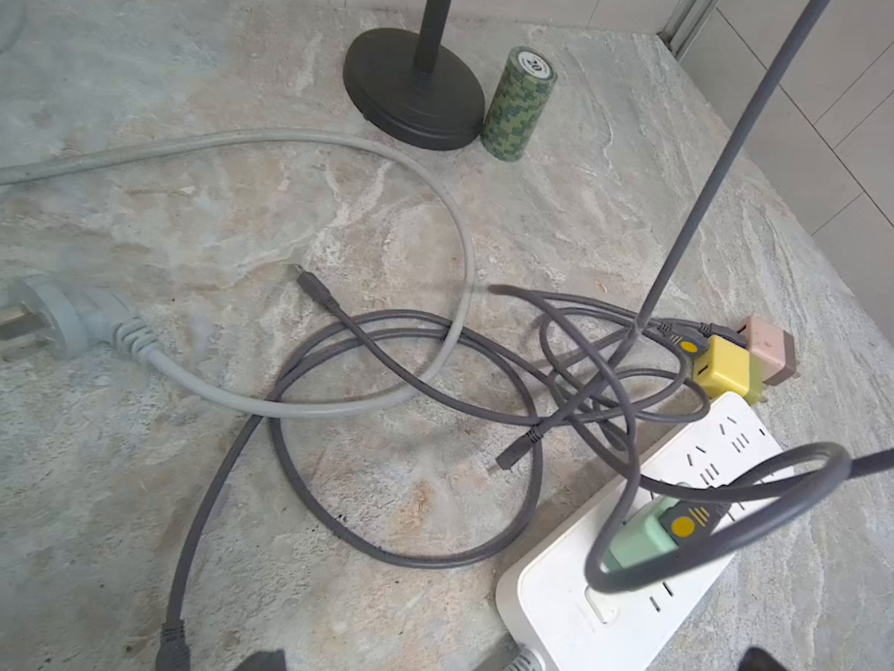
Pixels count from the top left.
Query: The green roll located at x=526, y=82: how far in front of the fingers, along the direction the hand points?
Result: 0.353m
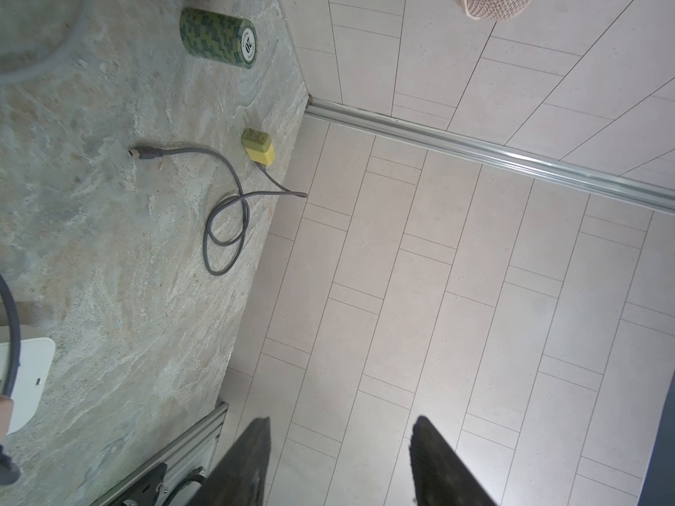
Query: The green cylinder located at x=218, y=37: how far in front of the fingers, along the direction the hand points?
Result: 0.280m
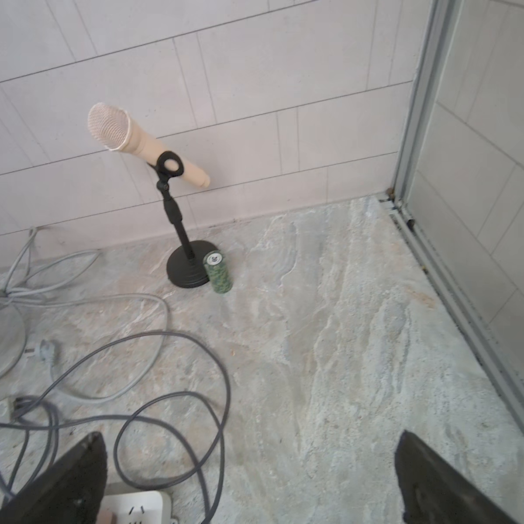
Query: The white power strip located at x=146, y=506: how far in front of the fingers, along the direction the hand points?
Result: 0.128m
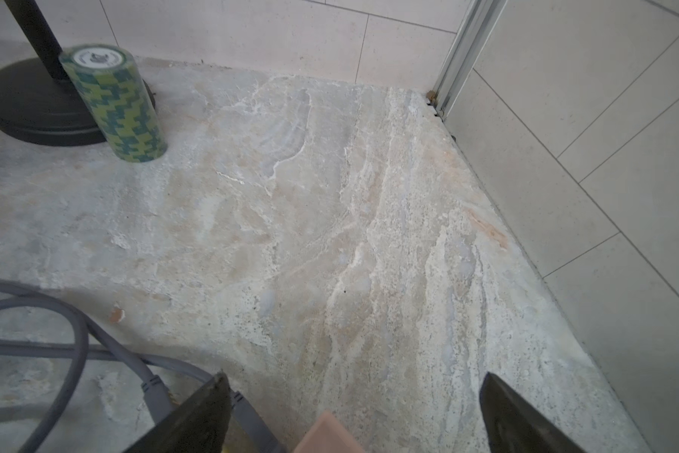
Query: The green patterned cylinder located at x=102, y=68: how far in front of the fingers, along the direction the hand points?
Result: 0.139m
